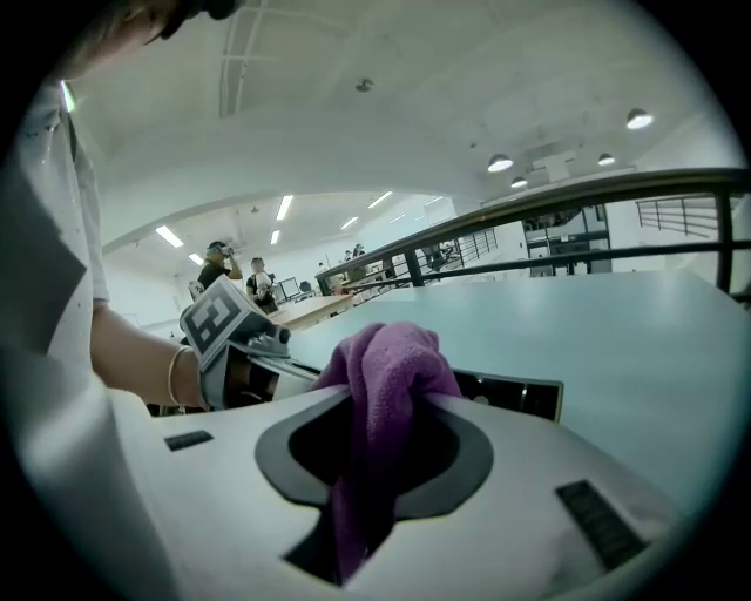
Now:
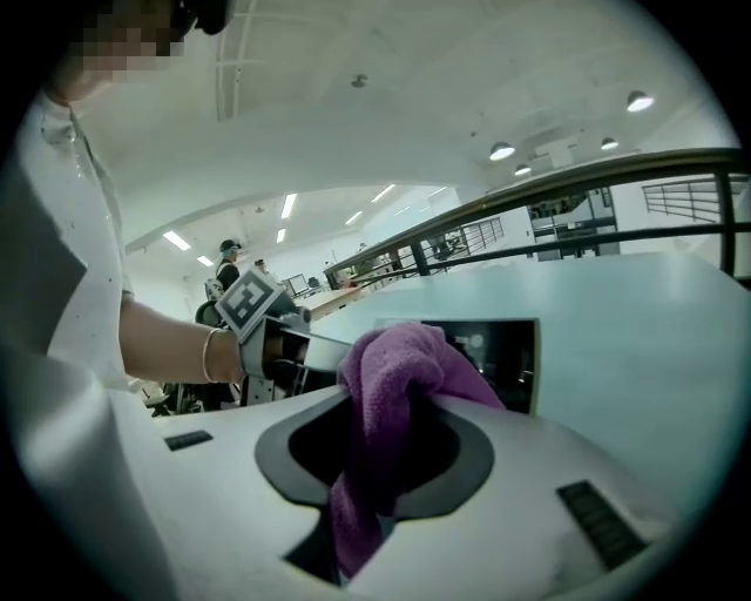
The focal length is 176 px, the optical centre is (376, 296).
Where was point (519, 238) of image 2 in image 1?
[512, 250]
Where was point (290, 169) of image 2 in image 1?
[287, 171]
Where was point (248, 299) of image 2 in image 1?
[212, 319]
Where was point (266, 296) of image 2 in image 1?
[232, 317]
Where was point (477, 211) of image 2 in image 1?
[473, 223]
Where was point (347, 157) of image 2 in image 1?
[346, 162]
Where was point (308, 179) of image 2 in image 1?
[306, 182]
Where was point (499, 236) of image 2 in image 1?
[492, 247]
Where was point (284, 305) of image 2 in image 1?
[257, 325]
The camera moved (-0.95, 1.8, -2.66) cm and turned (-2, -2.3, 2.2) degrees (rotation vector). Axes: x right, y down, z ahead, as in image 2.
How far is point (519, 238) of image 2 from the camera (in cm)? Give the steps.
In image 1: (512, 250)
Lens distortion: too large to triangulate
Depth by eye ≈ 492.7 cm
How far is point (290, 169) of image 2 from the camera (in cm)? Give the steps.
In image 1: (287, 171)
Lens distortion: too large to triangulate
Depth by eye ≈ 192.5 cm
